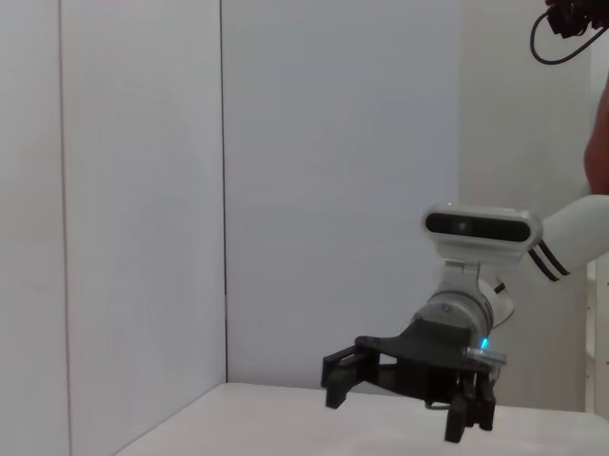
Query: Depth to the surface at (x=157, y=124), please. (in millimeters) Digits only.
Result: 771
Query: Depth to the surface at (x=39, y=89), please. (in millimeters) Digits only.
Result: 562
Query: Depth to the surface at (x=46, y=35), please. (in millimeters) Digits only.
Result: 570
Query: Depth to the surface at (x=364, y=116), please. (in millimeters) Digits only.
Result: 919
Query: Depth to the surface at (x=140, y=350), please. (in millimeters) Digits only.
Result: 729
